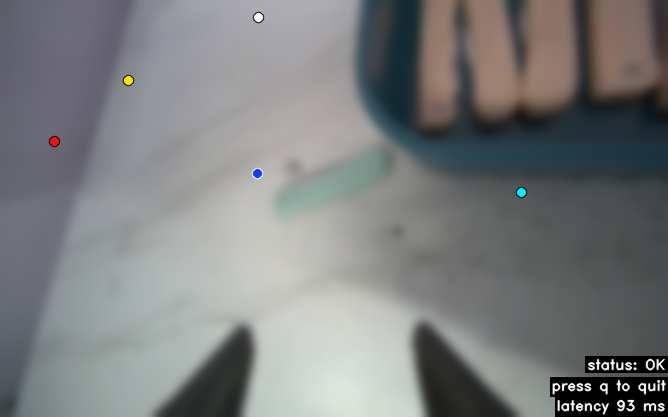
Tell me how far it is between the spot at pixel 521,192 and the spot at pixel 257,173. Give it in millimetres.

193 millimeters or so.

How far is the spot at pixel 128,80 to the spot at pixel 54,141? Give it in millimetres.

Around 144 millimeters.

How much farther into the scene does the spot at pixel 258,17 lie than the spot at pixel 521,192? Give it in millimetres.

Something like 126 millimeters.

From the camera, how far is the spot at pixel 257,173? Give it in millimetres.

It's about 215 millimeters away.

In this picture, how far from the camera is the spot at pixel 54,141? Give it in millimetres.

Somewhere near 362 millimeters.

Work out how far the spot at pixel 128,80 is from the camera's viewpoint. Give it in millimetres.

Roughly 366 millimeters.

